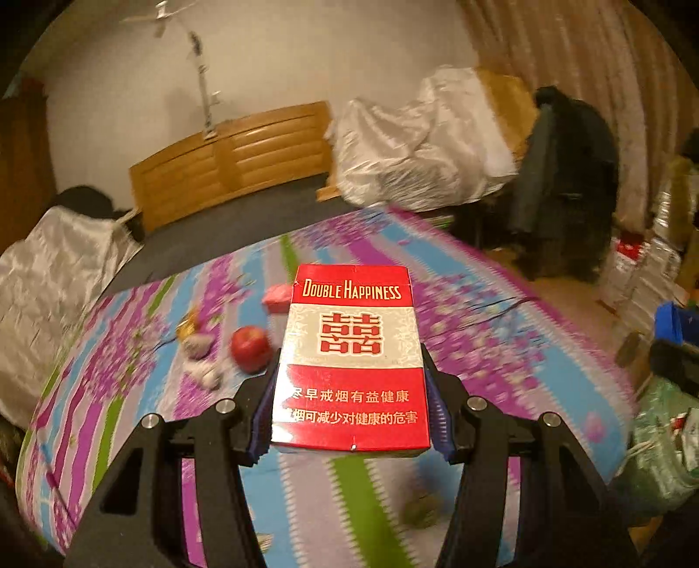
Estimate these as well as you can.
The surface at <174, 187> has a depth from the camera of 1.47 m.
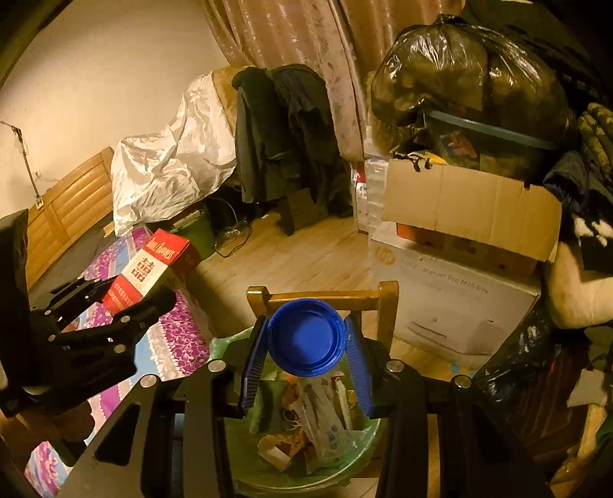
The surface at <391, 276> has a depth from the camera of 0.65 m.
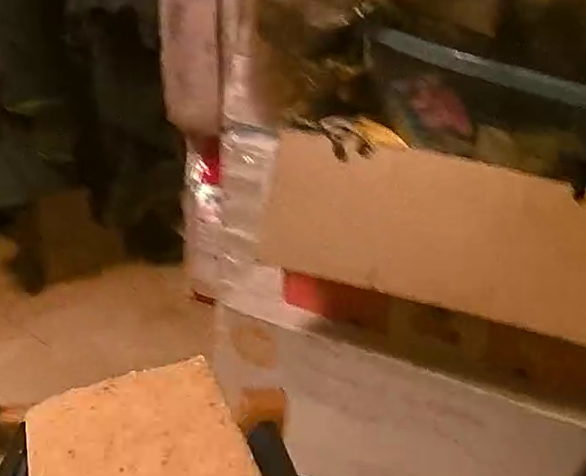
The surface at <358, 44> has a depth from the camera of 0.53 m.
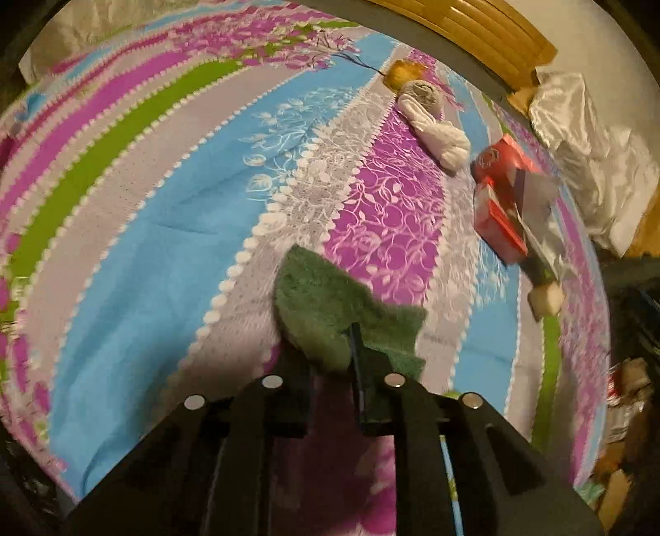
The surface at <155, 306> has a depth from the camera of 0.10 m.
